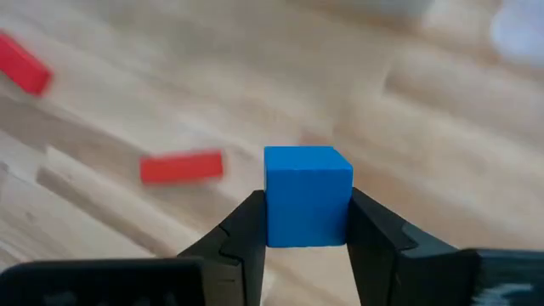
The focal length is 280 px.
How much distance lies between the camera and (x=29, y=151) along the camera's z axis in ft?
1.008

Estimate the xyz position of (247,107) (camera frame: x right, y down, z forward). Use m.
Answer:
(-0.027, -0.042, 0.250)

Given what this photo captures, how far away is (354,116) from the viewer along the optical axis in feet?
0.750

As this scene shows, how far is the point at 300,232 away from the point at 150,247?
0.754ft

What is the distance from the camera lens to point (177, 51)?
26.7cm

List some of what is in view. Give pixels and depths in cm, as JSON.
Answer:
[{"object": "blue cube", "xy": [308, 195], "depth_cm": 9.2}]

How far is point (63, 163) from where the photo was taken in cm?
29.6

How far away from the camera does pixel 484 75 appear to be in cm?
20.7

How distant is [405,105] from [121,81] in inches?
10.69

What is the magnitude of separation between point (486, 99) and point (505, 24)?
57 millimetres

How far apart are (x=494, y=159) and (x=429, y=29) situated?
112mm

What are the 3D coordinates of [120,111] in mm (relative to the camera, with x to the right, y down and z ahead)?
(-161, -43, 281)

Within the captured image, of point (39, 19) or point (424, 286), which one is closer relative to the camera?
point (424, 286)

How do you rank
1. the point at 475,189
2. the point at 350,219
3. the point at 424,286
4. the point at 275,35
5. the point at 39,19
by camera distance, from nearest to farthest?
the point at 424,286 < the point at 350,219 < the point at 475,189 < the point at 275,35 < the point at 39,19

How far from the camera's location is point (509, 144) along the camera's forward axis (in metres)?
0.203

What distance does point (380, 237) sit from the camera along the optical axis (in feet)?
0.227

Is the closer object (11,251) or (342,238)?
(342,238)

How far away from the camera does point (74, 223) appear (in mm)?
292
